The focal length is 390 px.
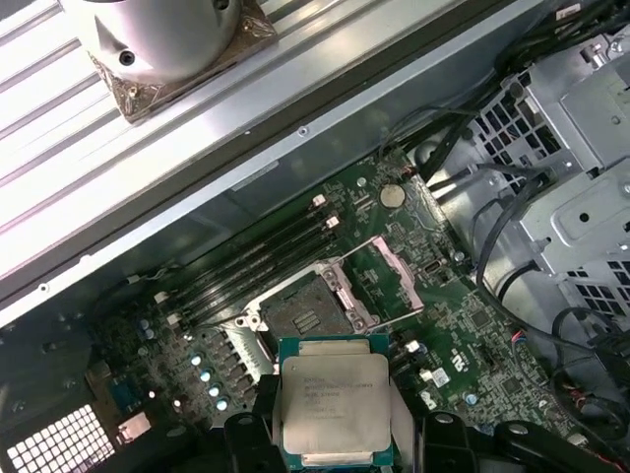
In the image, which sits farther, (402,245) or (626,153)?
(402,245)

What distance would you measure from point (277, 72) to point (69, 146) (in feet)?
0.672

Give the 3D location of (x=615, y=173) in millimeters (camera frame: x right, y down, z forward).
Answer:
(189, -42, 241)

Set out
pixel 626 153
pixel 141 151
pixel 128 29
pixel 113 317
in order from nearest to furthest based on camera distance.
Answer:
1. pixel 626 153
2. pixel 128 29
3. pixel 113 317
4. pixel 141 151

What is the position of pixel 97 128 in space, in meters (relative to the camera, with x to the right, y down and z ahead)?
(-0.200, -0.104, 0.360)

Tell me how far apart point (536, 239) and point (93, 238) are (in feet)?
0.809

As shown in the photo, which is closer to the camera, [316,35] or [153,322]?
[153,322]

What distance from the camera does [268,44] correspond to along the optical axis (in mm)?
359

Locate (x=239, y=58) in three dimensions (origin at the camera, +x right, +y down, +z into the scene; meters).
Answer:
(-0.067, -0.168, 0.358)

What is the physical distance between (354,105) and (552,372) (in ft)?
0.947

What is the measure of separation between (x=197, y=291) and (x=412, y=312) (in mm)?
177

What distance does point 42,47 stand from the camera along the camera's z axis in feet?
1.208

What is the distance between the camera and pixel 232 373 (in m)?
0.311

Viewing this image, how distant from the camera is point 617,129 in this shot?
0.243 m

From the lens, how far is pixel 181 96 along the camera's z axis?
360mm

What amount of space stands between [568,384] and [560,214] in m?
0.158

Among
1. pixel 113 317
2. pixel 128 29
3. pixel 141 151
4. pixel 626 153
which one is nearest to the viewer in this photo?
pixel 626 153

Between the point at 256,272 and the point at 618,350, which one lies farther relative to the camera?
the point at 256,272

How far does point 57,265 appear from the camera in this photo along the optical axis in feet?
0.579

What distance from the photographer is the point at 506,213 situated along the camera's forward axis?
0.256m

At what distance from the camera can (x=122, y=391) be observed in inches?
12.23

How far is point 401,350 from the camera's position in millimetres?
310

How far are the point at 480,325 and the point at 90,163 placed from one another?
14.65 inches
